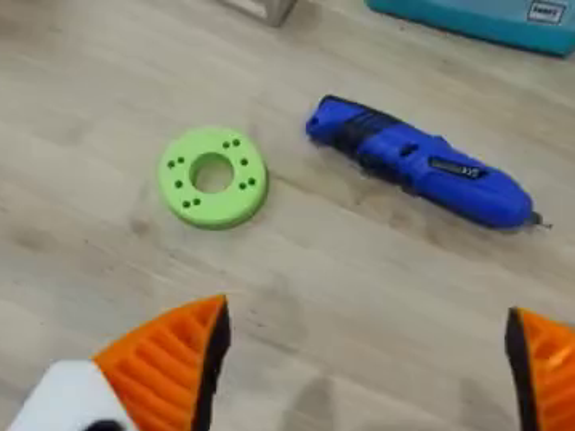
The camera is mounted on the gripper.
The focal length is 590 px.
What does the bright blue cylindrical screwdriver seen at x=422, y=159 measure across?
Roughly 5.1 cm.
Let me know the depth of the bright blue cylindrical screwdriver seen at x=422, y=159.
It's roughly 49.0 cm from the lens.
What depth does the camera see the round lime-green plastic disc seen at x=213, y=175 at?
About 50.8 cm from the camera.
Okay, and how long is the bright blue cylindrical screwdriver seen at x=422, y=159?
I make the bright blue cylindrical screwdriver seen at x=422, y=159 about 22.1 cm.
